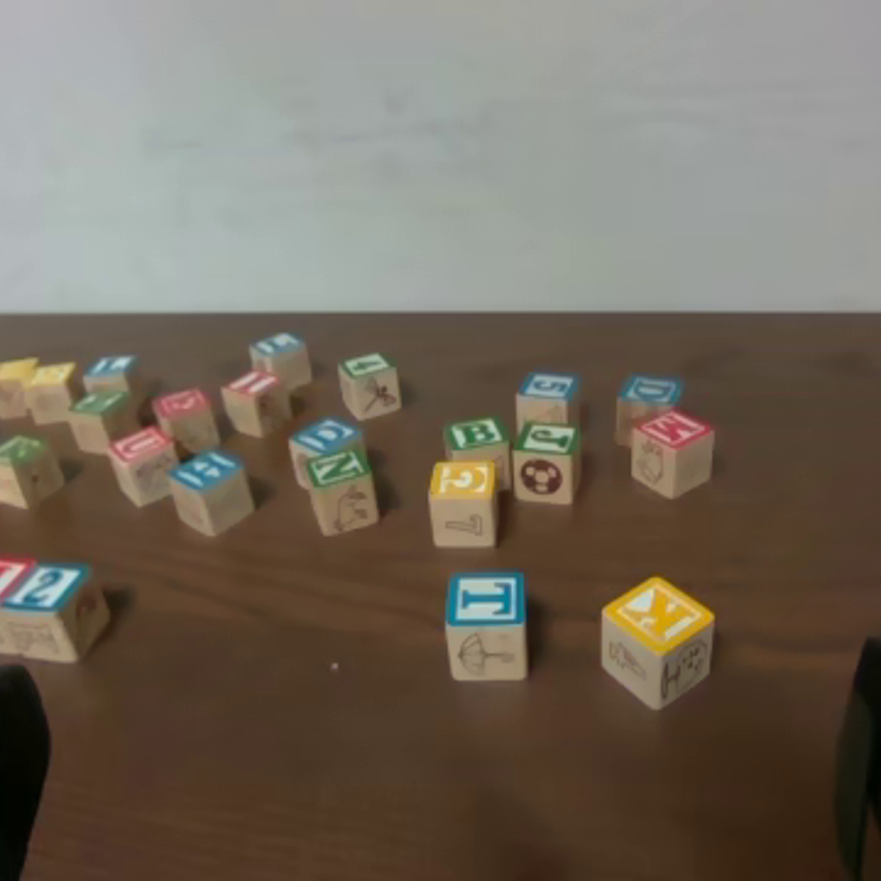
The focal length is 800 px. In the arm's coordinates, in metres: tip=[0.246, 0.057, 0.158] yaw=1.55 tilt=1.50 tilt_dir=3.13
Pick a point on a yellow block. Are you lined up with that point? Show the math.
Yellow block: at (657, 613)
Going straight down, the gripper lands: below the picture
Offset right in the picture: about 0.070 m
Offset up in the picture: about 0.161 m
Picture right, in the arm's axes = (cos(yaw), sin(yaw)) = (cos(1.55), sin(1.55)) = (0.021, 1.000)
Picture up, in the arm's axes = (-sin(yaw), cos(yaw)) = (-1.000, 0.021)
Move = offset right * picture right + offset up * picture up = 0.070 * (0.021, 1.000) + 0.161 * (-1.000, 0.021) = (-0.160, 0.073) m
Target = tip + move = (0.246, 0.057) + (-0.160, 0.073) = (0.086, 0.130) m
Length of the move = sqrt((-0.160)^2 + 0.073^2) = 0.176 m
Lined up (within 0.02 m)? 0.176 >= 0.02, so no
